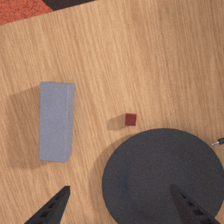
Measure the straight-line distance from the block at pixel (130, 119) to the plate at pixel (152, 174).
approx. 11.3 cm

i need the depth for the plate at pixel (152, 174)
approx. 36.8 cm

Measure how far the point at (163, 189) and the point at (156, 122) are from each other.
approx. 12.6 cm

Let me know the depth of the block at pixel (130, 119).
approx. 34.1 cm

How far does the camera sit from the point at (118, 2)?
approx. 33.0 cm

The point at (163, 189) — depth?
approx. 37.1 cm

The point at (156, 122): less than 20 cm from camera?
no

